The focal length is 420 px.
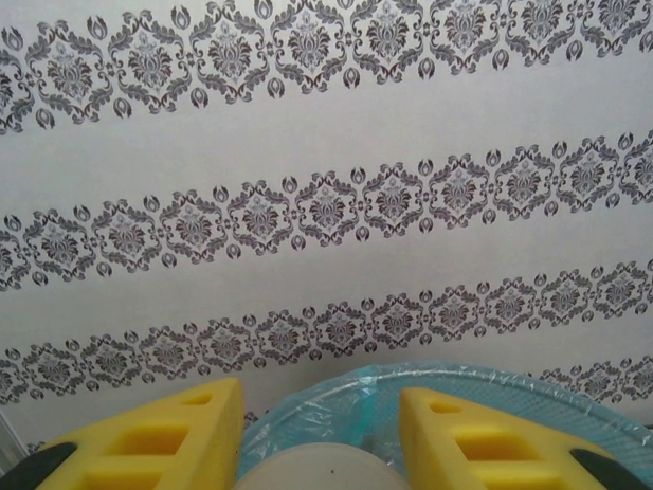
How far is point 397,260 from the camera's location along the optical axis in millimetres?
402

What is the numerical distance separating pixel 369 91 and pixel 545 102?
0.149 meters

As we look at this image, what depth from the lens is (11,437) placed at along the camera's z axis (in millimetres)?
449

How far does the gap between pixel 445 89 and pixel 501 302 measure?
0.226 metres

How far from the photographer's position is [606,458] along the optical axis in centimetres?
6.1

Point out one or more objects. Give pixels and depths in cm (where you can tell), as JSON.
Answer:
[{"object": "bin", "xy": [495, 391], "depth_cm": 25.8}, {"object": "pale bottle", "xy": [315, 475]}]

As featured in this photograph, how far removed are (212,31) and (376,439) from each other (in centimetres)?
30.8

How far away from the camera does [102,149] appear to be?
0.331 metres

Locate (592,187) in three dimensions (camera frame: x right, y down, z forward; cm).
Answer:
(24.6, -5.3, 38.7)

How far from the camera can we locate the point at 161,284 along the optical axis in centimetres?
38.9

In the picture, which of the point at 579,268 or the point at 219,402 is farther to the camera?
the point at 579,268

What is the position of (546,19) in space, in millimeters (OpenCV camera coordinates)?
(169, -173, 322)

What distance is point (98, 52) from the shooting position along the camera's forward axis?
30.1cm

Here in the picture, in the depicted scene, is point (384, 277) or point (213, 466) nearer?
point (213, 466)

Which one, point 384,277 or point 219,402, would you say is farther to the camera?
point 384,277

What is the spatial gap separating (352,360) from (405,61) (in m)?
0.297

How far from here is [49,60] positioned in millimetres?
300

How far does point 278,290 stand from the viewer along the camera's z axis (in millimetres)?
405
